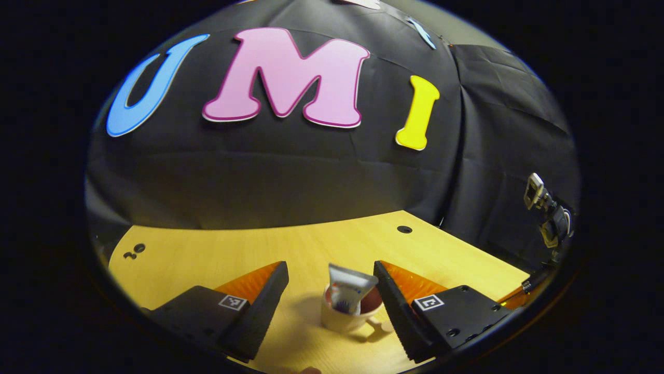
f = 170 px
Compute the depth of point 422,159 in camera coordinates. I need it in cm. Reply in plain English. About 53.7 cm.
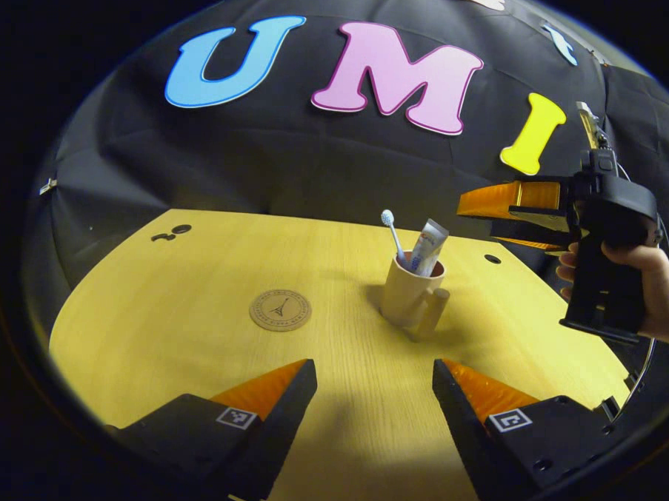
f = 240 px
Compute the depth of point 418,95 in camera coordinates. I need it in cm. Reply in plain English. About 39.7 cm.
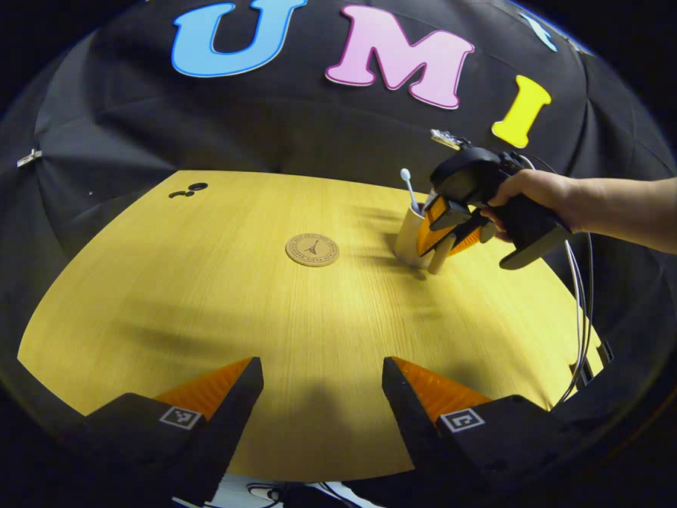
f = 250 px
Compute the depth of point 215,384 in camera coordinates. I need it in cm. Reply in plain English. About 9.8 cm.
